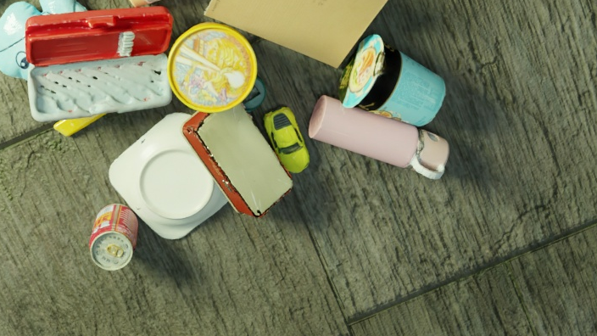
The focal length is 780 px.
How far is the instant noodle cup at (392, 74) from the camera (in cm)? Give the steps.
Edge pixels: (348, 62), (436, 114)
True span ≈ 14.5 cm
Span in pixels = √((436 - 348)² + (114 - 62)²) = 102 px
Distance = focal length × true span / span in pixels = 780 × 14.5 / 102 = 110.9 cm
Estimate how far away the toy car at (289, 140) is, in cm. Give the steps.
Edge pixels: (274, 109), (299, 173)
True span ≈ 10.0 cm
Span in pixels = √((299 - 274)² + (173 - 109)²) = 69 px
Distance = focal length × true span / span in pixels = 780 × 10.0 / 69 = 113.0 cm
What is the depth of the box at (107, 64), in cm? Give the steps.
Edge pixels: (28, 61), (168, 61)
True span ≈ 19.3 cm
Span in pixels = 168 - 28 = 140 px
Distance = focal length × true span / span in pixels = 780 × 19.3 / 140 = 107.5 cm
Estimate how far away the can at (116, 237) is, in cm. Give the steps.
Edge pixels: (113, 203), (113, 270)
True span ≈ 9.8 cm
Span in pixels = 270 - 203 = 67 px
Distance = focal length × true span / span in pixels = 780 × 9.8 / 67 = 114.1 cm
